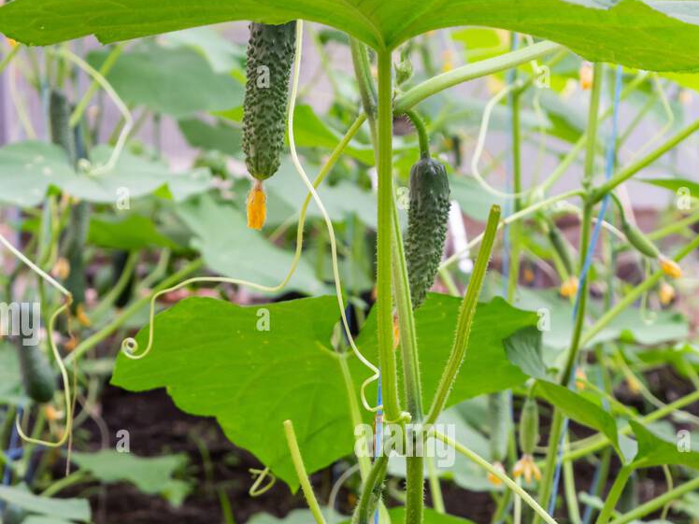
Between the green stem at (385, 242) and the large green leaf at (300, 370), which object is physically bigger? The large green leaf
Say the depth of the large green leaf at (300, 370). 109.7cm
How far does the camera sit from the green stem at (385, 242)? 86.1cm
